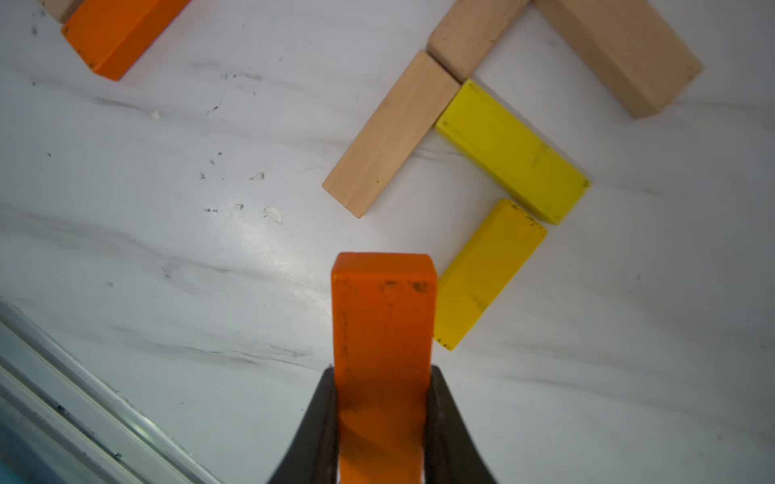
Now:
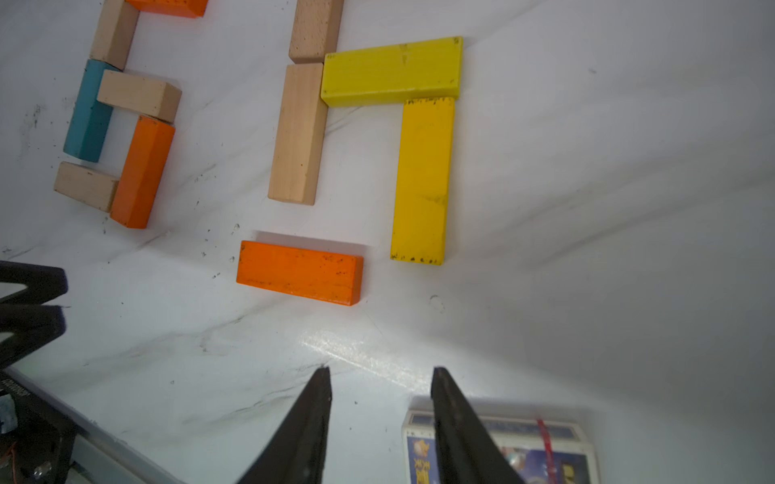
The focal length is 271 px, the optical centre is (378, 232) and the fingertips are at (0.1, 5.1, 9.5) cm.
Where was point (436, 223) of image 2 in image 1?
[468, 322]
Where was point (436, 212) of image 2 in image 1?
[473, 313]
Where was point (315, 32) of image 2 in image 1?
[474, 40]
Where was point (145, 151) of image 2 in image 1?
out of view
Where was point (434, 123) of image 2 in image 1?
[519, 241]
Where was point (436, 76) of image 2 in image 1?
[549, 202]
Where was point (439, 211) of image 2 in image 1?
[476, 314]
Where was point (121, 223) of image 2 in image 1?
[83, 59]
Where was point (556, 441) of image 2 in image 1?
out of view
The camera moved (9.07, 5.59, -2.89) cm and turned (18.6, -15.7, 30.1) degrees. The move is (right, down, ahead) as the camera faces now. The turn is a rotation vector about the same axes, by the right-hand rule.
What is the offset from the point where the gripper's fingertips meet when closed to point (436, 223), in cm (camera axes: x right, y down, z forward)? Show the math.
In image 1: (468, 322)
Lens distortion: small
Without the rotation = (468, 322) rotated by (-18.6, 15.7, -30.1) degrees = (658, 353)
Disparity in x = 658 − 436 = 222 px
Pixels from centre = 658 − 378 = 280 px
Depth = (focal length × move right − pixels from centre × move ahead) / disparity = (271 × 9.07 − 280 × (-2.89)) / 222 = (2457.97 − (-809.2)) / 222 = 3267.17 / 222 = 14.7 cm
Right of the camera = (x − centre x) × depth / focal length = (436 − 378) × 14.7 / 271 = 3.1 cm
Down from the camera = (y − centre y) × depth / focal length = (223 − 232) × 14.7 / 271 = -0.5 cm
From the fingertips = (right, down, depth) − fingertips = (3.1, -0.5, 14.7) − (0.1, 5.1, 9.5) = (3.0, -5.6, 5.2) cm
Would closing now pinch that exact spot? no
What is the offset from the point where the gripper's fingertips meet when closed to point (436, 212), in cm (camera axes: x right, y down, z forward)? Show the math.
In image 1: (473, 313)
Lens distortion: small
Without the rotation = (473, 313) rotated by (-18.6, 15.7, -30.1) degrees = (655, 338)
Disparity in x = 655 − 436 = 219 px
Pixels from centre = 655 − 378 = 277 px
Depth = (focal length × move right − pixels from centre × move ahead) / disparity = (271 × 9.07 − 277 × (-2.89)) / 219 = (2457.97 − (-800.53)) / 219 = 3258.5 / 219 = 14.9 cm
Right of the camera = (x − centre x) × depth / focal length = (436 − 378) × 14.9 / 271 = 3.2 cm
Down from the camera = (y − centre y) × depth / focal length = (212 − 232) × 14.9 / 271 = -1.1 cm
From the fingertips = (right, down, depth) − fingertips = (3.2, -1.1, 14.9) − (0.1, 5.1, 9.5) = (3.1, -6.2, 5.4) cm
Would closing now pinch that exact spot? no
